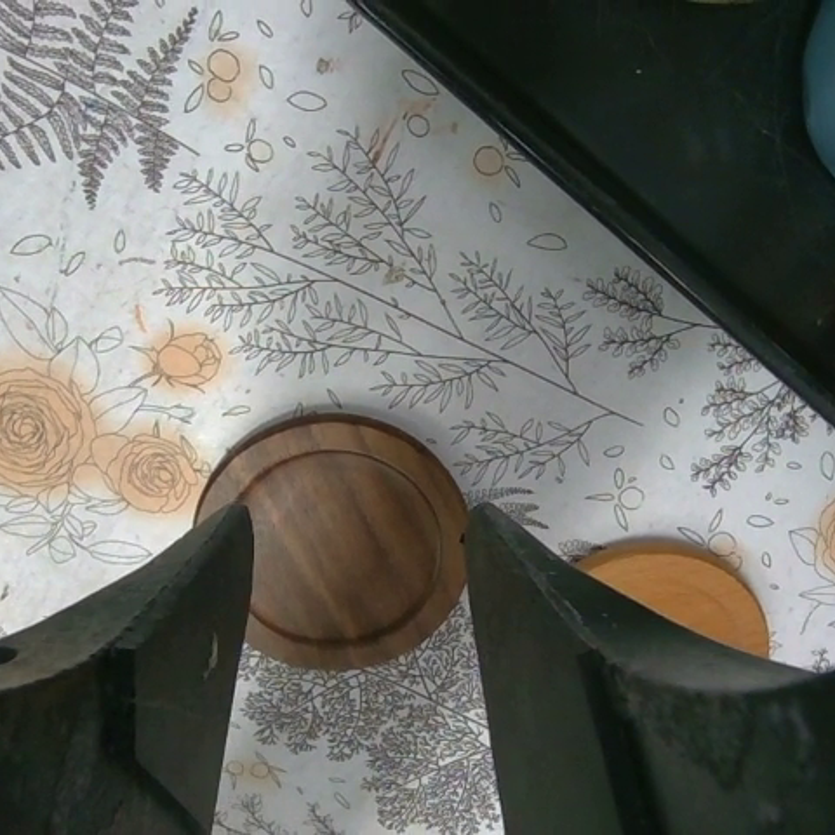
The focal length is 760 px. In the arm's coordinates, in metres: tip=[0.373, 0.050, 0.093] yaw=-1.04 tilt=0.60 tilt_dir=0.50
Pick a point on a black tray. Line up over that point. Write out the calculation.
Black tray: pixel (639, 91)
Where the gripper would land: (357, 408)
Error right in the picture ~ 0.081 m
Error up in the picture ~ 0.090 m
Picture right, in the arm's axes = (cos(yaw), sin(yaw)) = (cos(-1.04), sin(-1.04)) = (0.506, -0.862)
Picture up, in the arm's axes = (-sin(yaw), cos(yaw)) = (0.862, 0.506)
Move = error right * picture right + error up * picture up = 0.081 * (0.506, -0.862) + 0.090 * (0.862, 0.506) = (0.119, -0.024) m
Goal = tip + move = (0.373, 0.050) + (0.119, -0.024) = (0.492, 0.026) m
Length of the move = sqrt(0.119**2 + (-0.024)**2) = 0.121 m
Lined up to begin with (within 0.02 m)? 0.121 >= 0.02, so no
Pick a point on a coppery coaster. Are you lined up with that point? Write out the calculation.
Coppery coaster: pixel (347, 491)
Where the gripper would land: (357, 408)
Error right in the picture ~ -0.004 m
Error up in the picture ~ -0.026 m
Picture right, in the arm's axes = (cos(yaw), sin(yaw)) = (cos(-1.04), sin(-1.04)) = (0.506, -0.862)
Picture up, in the arm's axes = (-sin(yaw), cos(yaw)) = (0.862, 0.506)
Move = error right * picture right + error up * picture up = -0.004 * (0.506, -0.862) + (-0.026) * (0.862, 0.506) = (-0.024, -0.010) m
Goal = tip + move = (0.373, 0.050) + (-0.024, -0.010) = (0.349, 0.040) m
Length of the move = sqrt((-0.024)**2 + (-0.010)**2) = 0.026 m
Lined up (within 0.02 m)? 0.026 >= 0.02, so no
